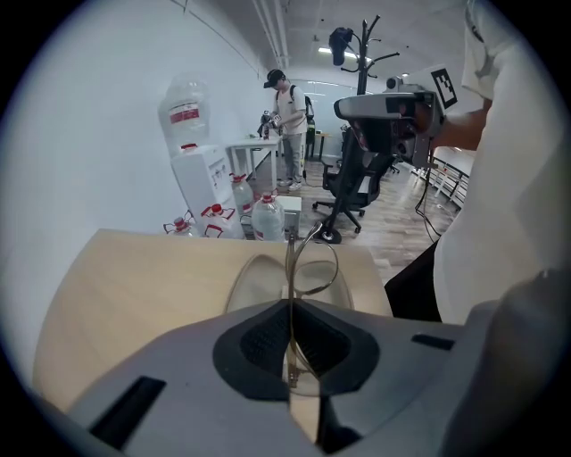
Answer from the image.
Prompt: Locate the dispenser and estimate the distance from the camera (centimeters).
Response: (201, 179), 79 cm

Prompt: How far back from the lens is the point at (373, 270)? Round it. Answer in a sentence.
Response: The point at (373, 270) has a depth from the camera of 23 cm.

